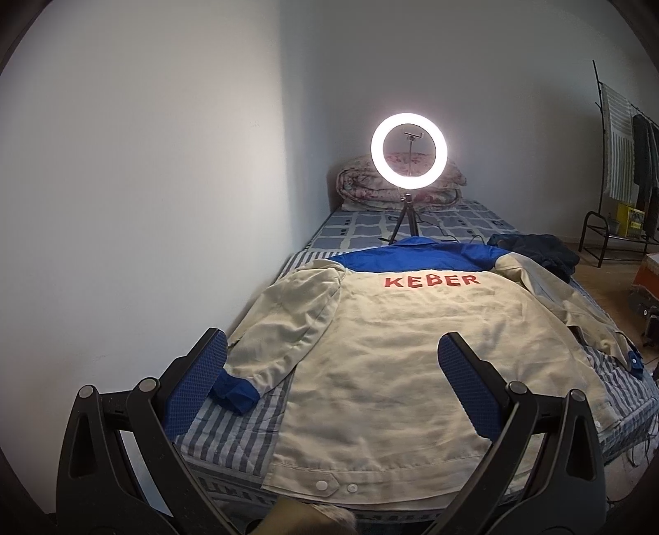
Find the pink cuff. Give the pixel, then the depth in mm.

I can't tell, because I don't see any pink cuff.

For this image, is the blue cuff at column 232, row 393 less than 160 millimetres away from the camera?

no

